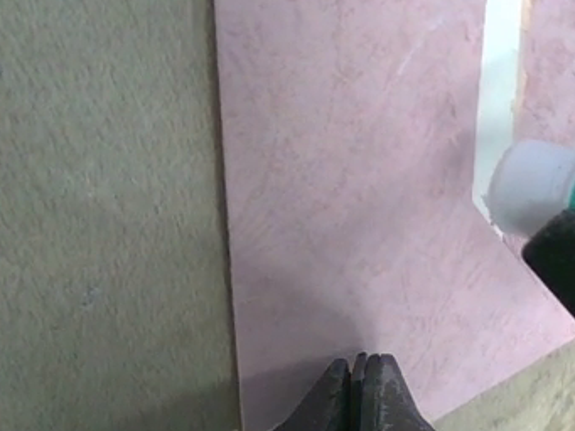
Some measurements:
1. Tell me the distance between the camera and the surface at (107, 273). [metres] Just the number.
0.119
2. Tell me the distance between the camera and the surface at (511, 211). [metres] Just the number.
0.120
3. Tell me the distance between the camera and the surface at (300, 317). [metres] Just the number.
0.145
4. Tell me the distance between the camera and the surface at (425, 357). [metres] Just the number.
0.173
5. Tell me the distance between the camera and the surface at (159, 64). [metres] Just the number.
0.113
